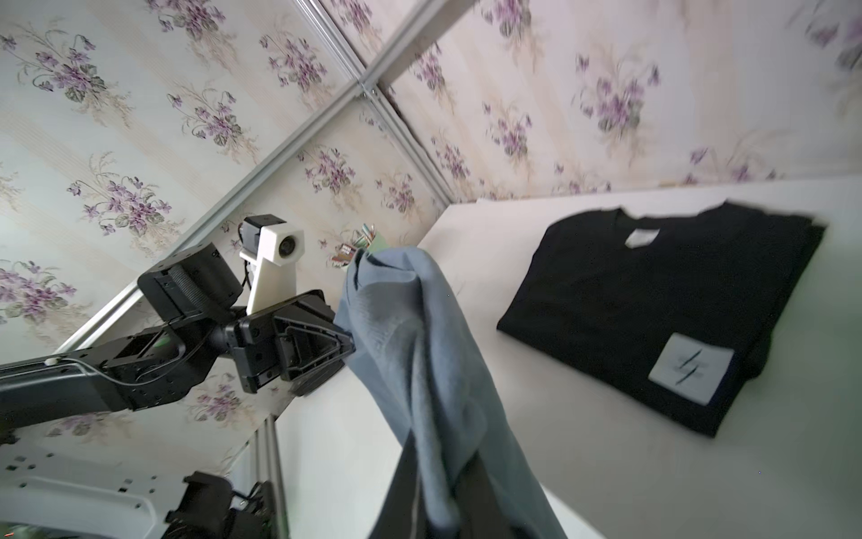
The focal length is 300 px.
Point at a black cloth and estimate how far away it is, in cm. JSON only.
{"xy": [603, 302], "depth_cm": 36.6}
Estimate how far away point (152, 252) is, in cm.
61.6
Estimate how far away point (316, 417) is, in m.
0.62
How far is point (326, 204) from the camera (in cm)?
77.6
